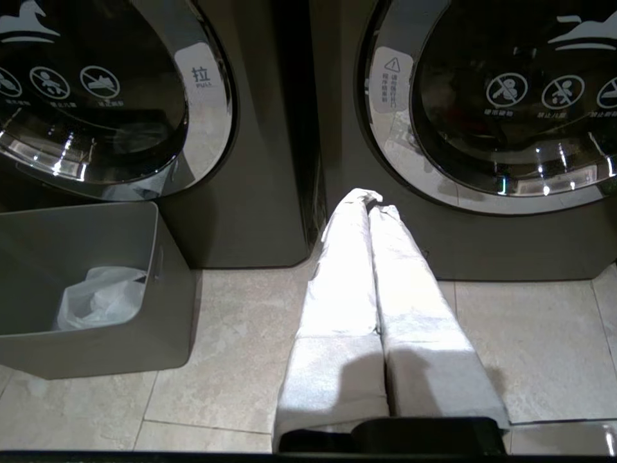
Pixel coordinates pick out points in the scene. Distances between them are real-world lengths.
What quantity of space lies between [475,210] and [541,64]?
0.963 ft

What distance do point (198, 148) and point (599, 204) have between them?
73.0 cm

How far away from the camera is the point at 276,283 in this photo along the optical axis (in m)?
1.072

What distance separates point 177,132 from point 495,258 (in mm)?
707

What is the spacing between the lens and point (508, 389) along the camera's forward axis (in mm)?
882

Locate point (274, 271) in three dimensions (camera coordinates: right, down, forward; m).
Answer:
(-0.089, 0.103, 1.091)

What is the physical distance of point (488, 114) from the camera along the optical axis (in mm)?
614

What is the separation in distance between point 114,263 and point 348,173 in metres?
0.605

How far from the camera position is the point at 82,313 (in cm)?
85.3

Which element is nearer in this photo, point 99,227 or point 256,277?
point 99,227

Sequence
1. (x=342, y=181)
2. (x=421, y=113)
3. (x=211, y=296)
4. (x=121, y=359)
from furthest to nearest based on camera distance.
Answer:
(x=211, y=296) > (x=121, y=359) > (x=342, y=181) > (x=421, y=113)

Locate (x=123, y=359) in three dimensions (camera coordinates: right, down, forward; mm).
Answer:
(-377, 260, 872)

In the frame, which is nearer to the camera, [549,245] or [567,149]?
[567,149]

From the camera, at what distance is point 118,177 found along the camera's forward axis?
0.801 metres

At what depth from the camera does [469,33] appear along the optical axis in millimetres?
516

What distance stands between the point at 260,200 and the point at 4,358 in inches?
22.58

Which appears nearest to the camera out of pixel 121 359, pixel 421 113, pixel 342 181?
pixel 421 113

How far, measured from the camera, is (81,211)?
86.4 cm

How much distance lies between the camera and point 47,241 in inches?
36.51

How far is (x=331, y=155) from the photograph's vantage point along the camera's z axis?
2.408 ft

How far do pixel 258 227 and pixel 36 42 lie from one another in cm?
49.7

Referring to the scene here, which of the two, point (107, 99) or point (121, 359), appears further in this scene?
point (121, 359)

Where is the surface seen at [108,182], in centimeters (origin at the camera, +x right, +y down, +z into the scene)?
(-37.2, -9.0, 80.2)
